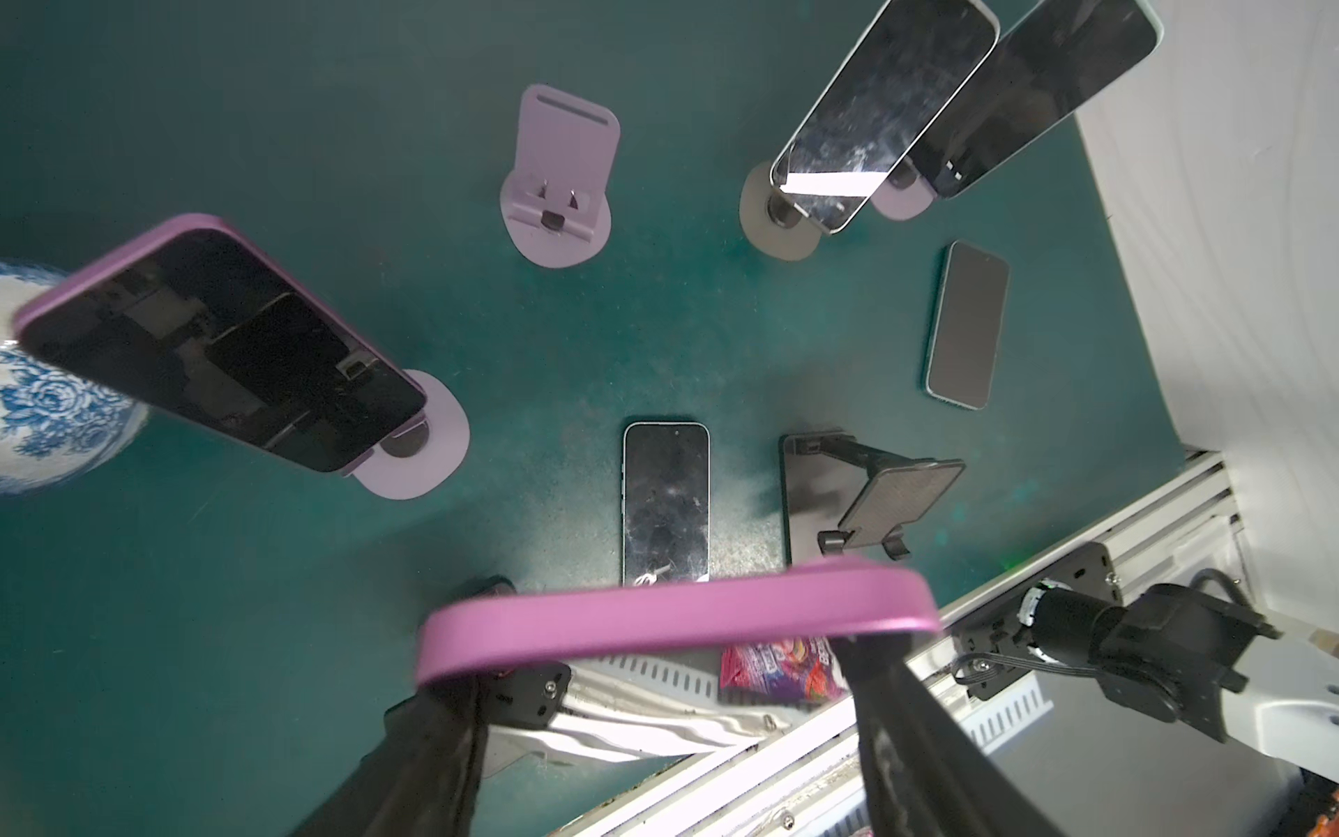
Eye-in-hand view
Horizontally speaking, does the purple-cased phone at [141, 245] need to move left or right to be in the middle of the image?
right

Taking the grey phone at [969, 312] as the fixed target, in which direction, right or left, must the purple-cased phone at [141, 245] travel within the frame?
right

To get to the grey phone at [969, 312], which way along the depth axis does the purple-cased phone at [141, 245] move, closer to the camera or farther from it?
farther

